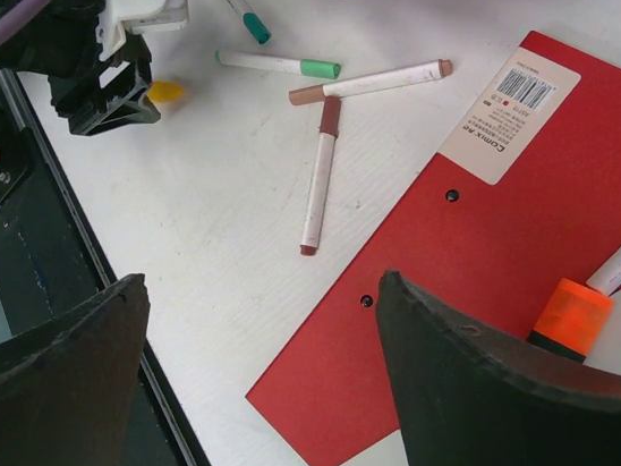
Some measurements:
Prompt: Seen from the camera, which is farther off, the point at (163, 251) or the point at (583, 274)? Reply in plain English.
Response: It would be the point at (163, 251).

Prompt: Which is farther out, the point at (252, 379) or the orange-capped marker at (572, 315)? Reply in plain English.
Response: Looks like the point at (252, 379).

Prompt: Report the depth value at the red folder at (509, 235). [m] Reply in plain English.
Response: Looks like 0.30 meters.

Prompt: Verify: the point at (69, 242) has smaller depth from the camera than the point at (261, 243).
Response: No.

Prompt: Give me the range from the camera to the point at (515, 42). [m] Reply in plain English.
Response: 0.33 meters from the camera.

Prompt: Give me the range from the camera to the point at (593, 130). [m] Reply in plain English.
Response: It's roughly 0.29 meters from the lens.

